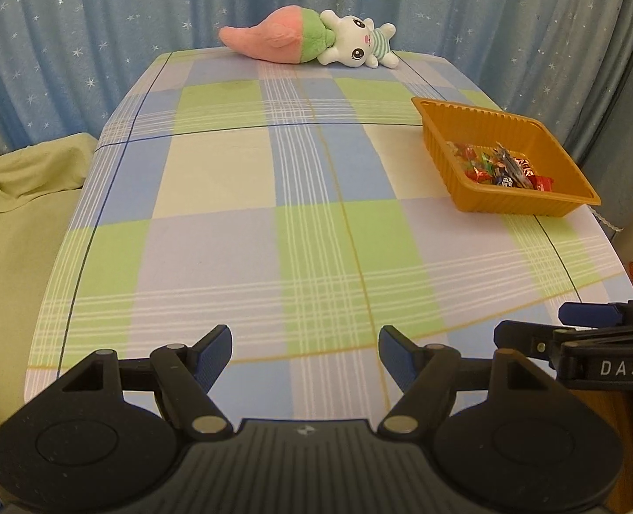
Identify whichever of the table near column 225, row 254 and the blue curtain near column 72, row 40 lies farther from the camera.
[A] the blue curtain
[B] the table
[A] the blue curtain
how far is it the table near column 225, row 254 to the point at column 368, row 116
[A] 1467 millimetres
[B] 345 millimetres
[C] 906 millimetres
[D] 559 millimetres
[B] 345 millimetres
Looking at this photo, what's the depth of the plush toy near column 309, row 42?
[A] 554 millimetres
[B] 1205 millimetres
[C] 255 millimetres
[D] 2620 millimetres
[A] 554 millimetres
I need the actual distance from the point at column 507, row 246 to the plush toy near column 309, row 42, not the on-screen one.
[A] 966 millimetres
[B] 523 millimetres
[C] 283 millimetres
[B] 523 millimetres
